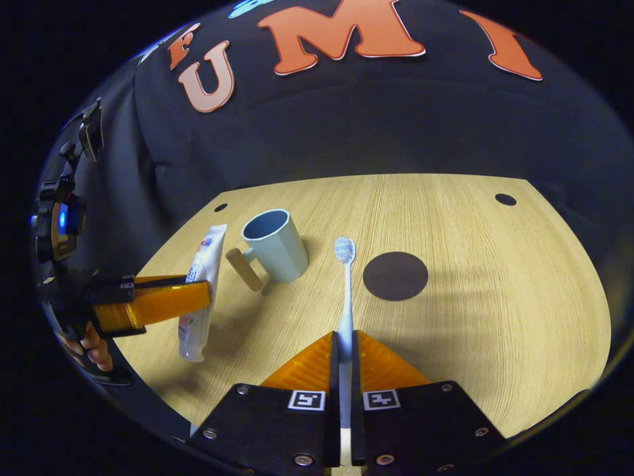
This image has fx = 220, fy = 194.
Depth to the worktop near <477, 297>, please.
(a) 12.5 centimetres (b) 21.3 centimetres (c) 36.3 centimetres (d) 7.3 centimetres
b
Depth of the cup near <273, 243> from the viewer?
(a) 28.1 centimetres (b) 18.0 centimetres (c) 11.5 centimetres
a
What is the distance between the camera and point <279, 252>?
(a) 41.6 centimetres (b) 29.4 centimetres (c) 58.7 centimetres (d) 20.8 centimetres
b
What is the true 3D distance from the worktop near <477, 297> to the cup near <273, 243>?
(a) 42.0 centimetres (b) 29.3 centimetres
b
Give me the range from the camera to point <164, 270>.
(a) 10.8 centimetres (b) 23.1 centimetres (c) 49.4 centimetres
c
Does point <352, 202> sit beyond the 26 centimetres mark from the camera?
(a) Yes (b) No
a
